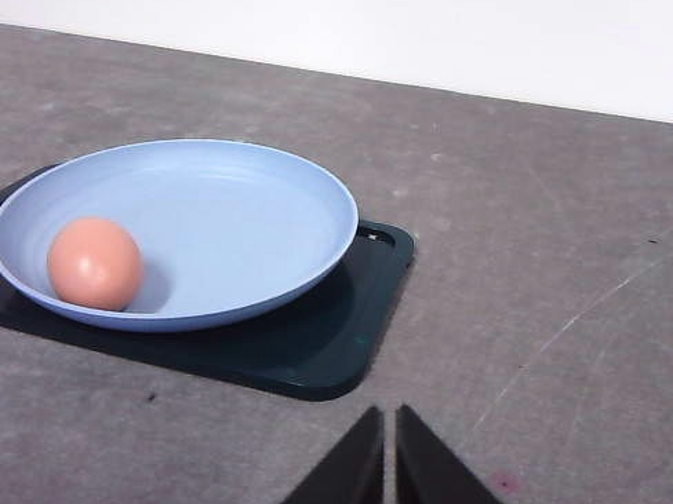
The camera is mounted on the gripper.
> What depth would a depth sensor at the camera report for the spot at pixel <32, 92>?
approx. 605 mm
> Find the real distance, not the image one, between the spot at pixel <248, 197> and the spot at pixel <276, 256>.
approx. 71 mm
> Estimate the camera's range to the spot at pixel <248, 197>.
approx. 425 mm
